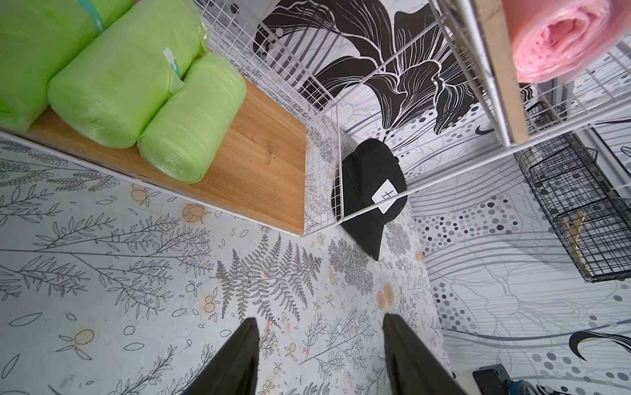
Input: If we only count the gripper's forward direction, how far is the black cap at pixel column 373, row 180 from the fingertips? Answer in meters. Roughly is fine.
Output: I'd say 0.34 m.
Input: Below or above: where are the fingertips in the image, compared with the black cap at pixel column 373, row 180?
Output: The fingertips appear below the black cap at pixel column 373, row 180 in the image.
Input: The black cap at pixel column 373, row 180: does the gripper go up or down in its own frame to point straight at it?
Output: Move the gripper down.
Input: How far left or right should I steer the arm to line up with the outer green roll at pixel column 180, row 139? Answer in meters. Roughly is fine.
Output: Maybe 0.11 m to the left.
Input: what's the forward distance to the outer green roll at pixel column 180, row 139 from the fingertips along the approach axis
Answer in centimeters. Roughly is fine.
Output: Something like 11 cm.
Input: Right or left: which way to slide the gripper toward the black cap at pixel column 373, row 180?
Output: Right for the black cap at pixel column 373, row 180.
